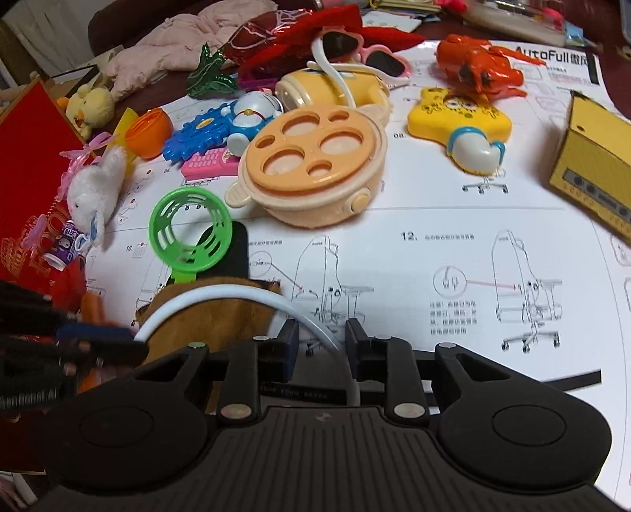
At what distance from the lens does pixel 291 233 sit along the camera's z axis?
21.9 cm

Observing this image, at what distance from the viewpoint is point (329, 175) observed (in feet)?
0.563

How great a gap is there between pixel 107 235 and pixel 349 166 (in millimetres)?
298

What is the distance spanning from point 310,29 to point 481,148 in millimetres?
183

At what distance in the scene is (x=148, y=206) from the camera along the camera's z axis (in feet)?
0.948

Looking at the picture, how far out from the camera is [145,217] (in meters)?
0.280

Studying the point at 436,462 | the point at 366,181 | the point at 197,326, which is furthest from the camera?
the point at 366,181

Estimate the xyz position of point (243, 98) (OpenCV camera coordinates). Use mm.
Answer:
(-77, -154, 250)

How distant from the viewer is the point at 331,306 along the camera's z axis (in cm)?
18.4

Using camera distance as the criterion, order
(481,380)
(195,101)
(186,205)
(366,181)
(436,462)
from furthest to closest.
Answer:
(195,101)
(186,205)
(366,181)
(481,380)
(436,462)

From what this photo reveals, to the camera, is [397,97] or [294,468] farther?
[397,97]

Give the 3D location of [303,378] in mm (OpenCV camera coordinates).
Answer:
(-11, 72, 165)

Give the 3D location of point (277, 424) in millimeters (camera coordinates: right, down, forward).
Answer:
(-9, 34, 53)

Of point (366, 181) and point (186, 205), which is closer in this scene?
point (366, 181)

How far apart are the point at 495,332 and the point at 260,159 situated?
0.189 meters

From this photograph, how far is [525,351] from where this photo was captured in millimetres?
139

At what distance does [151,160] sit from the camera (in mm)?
342

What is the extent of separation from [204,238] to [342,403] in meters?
0.169

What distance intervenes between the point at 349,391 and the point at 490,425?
0.113m

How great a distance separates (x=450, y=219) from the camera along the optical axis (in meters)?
0.193

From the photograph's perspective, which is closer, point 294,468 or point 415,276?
point 294,468

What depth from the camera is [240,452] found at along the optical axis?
0.044 metres

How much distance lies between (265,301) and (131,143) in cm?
32.2
